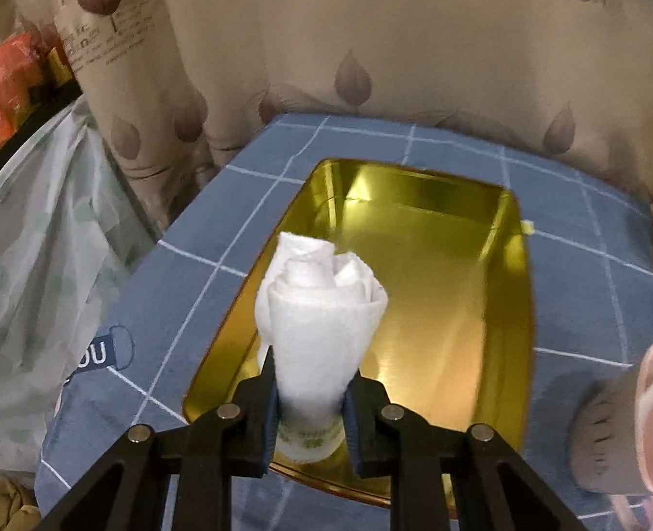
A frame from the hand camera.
Input: What's the camera depth reading for point (475, 325)? [centimetres]
Output: 19.3 cm.
Input: How far away does point (336, 231) sit from the point where this was shot? [centimetres]
Output: 26.1 cm.
Input: What's the camera's distance to point (456, 81)? [centimetres]
Output: 29.1 cm.
Input: depth from camera for point (454, 94)
[centimetres]
Output: 30.6 cm.
Input: Could you estimate how far point (209, 521) is from the camera? [centimetres]
Output: 3.8 cm.
Input: How far is point (150, 257) from me, looking through this camera? [centimetres]
Output: 25.0 cm.
